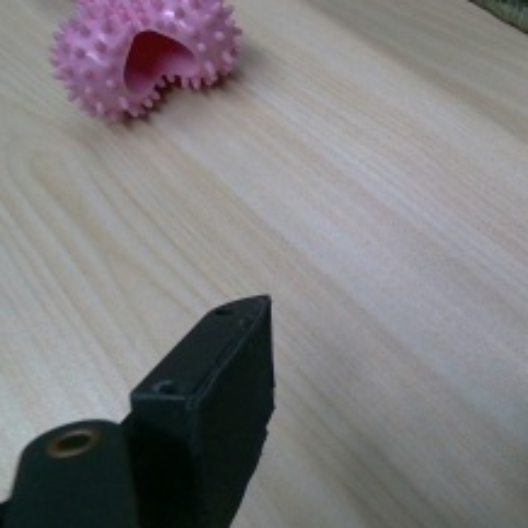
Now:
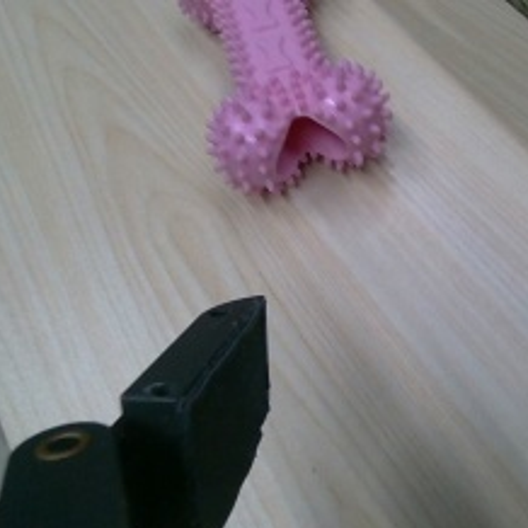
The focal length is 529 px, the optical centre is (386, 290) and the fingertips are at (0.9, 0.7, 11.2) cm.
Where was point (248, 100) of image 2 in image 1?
[86, 18]
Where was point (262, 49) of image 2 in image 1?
out of view
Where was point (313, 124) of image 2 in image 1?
[158, 39]
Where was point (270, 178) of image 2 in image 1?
[122, 95]
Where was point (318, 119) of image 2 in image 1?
[160, 30]
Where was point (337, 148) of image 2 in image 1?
[189, 64]
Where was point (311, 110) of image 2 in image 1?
[151, 21]
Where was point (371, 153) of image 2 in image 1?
[224, 66]
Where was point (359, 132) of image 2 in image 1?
[203, 38]
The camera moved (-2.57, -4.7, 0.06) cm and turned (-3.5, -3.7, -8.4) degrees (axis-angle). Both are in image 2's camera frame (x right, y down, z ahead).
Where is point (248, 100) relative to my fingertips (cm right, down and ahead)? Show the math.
Match in image 1: (86, 18)
Lens distortion: small
With the camera's turn undone = (86, 18) rotated by (3.5, 3.7, 8.4) degrees = (165, -54)
Shift in y = -54 − 100 = -154 px
Pixels from centre = -54 − 290 = -344 px
Depth = (focal length × move down − pixels from centre × move ahead) / shift = (529 × (-4.7) − (-344) × 0.06) / (-154) = (-2486.3 − (-20.64)) / (-154) = -2465.66 / (-154) = 16.0 cm
Right of the camera = (x − centre x) × depth / focal length = (248 − 386) × 16.0 / 529 = -4.2 cm
Down from the camera = (y − centre y) × depth / focal length = (100 − 290) × 16.0 / 529 = -5.7 cm
Offset = (right, down, depth) − fingertips = (-4.2, -5.7, 16.0) − (0.9, 0.7, 11.2) = (-5.1, -6.4, 4.8) cm
Between the fingers? no
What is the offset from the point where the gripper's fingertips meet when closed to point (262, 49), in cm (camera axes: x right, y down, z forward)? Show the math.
Match in image 1: out of view, so can't triangulate
Depth by eye ≈ 17.0 cm
Right of the camera = (x − centre x) × depth / focal length = (262 − 386) × 17.0 / 529 = -4.0 cm
Down from the camera = (y − centre y) × depth / focal length = (49 − 290) × 17.0 / 529 = -7.7 cm
Offset = (right, down, depth) − fingertips = (-4.0, -7.7, 17.0) − (0.9, 0.7, 11.2) = (-4.9, -8.4, 5.8) cm
Between the fingers? no
